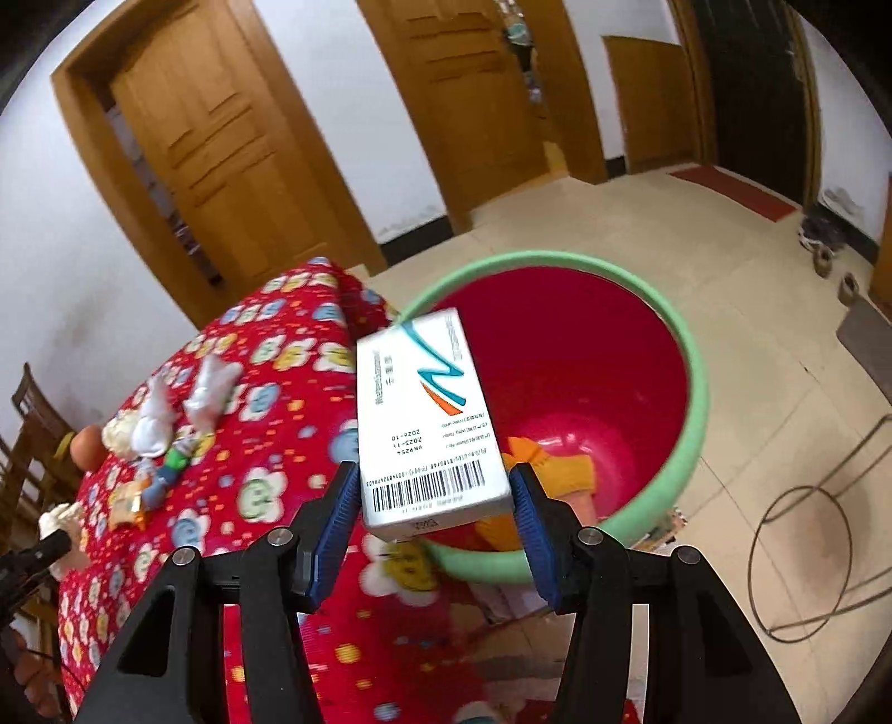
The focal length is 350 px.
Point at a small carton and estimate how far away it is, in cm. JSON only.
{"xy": [432, 471], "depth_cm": 10.6}
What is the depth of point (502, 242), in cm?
139.3
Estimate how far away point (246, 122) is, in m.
1.046
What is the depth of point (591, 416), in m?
0.382
